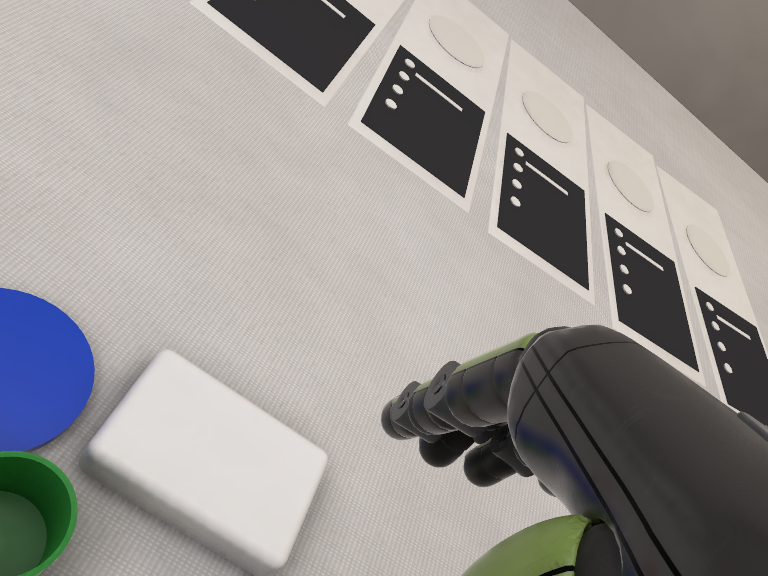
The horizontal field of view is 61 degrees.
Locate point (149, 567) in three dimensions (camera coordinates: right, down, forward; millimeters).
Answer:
(-138, 164, 386)

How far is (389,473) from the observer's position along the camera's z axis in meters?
0.519

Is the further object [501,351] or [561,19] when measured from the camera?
[561,19]

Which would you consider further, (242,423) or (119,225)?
(119,225)

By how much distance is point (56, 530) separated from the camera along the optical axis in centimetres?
34.9

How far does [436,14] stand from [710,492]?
1.066m

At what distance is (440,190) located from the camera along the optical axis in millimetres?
777

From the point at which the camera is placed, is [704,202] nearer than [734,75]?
Yes

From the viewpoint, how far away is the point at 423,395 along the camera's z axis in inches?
7.47

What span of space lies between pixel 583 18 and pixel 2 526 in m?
1.515

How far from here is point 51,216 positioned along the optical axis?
0.472 m

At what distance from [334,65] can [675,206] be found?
720mm

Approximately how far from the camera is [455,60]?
99.2 cm

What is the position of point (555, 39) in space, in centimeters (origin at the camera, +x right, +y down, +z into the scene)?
(34.2, -49.5, 130.9)

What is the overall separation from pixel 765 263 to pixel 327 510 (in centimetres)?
117.3

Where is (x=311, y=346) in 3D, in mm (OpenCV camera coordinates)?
(-60, 48, 543)

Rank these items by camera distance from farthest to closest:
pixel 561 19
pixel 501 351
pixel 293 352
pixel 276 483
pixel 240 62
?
pixel 561 19 > pixel 240 62 > pixel 293 352 > pixel 276 483 > pixel 501 351

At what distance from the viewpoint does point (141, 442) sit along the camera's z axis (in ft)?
1.285

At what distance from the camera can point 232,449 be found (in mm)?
422

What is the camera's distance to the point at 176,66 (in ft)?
2.075

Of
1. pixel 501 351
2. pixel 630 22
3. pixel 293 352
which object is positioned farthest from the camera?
pixel 630 22

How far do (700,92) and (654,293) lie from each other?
4.972ft

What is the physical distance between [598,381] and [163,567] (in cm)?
35.7
